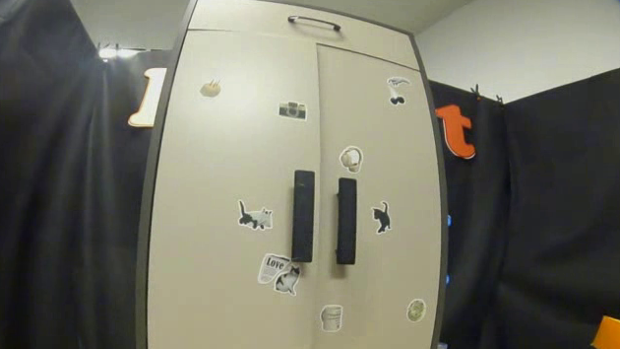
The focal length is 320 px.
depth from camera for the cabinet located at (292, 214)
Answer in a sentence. The depth is 44.9 centimeters.
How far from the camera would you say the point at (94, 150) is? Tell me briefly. Looks like 89.0 centimeters.
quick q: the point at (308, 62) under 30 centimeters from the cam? nope
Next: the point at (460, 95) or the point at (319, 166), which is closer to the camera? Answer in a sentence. That would be the point at (319, 166).
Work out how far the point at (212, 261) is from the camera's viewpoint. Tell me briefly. Close to 39.9 centimeters.
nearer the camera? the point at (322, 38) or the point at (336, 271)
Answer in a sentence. That's the point at (336, 271).
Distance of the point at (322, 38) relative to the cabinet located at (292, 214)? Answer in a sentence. They're about 40.2 centimeters apart.
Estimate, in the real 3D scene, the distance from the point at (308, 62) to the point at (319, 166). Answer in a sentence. I'd say 22.2 centimeters.
